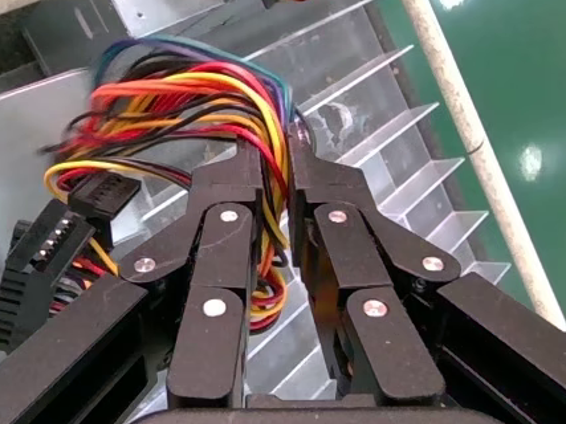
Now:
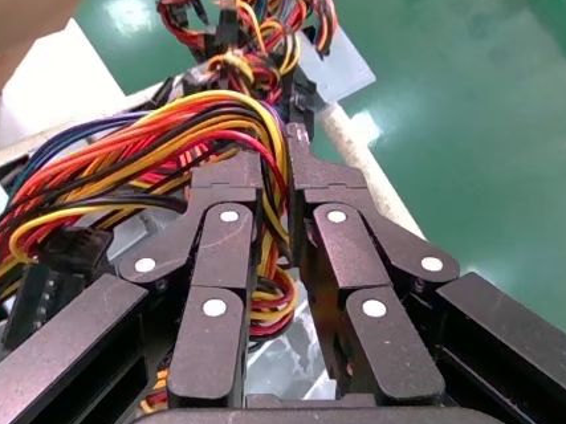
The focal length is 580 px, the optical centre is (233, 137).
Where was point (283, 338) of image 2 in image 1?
[321, 121]
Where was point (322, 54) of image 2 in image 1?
out of view
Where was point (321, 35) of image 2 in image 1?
out of view
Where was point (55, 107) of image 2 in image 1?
out of view
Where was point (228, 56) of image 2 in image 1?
out of view
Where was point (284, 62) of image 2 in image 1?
out of view
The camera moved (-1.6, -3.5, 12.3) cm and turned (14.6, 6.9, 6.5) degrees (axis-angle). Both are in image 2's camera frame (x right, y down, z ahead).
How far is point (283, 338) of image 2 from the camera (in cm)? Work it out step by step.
Same point in image 1: (321, 121)
Lens distortion: small
With the camera's turn undone = (321, 121) rotated by (-14.6, -6.9, -6.5) degrees = (258, 264)
Shift in y = 264 - 338 = -74 px
Pixels from centre = 264 - 137 = 127 px
Depth = (focal length · move down - pixels from centre · move ahead) / shift = (580 · (-3.5) - 127 · 12.3) / (-74) = (-2030 - 1562.1) / (-74) = -3592.1 / (-74) = 48.5 cm
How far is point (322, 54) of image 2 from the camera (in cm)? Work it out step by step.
Same point in image 1: out of view, so can't triangulate
Estimated depth ≈ 44.7 cm
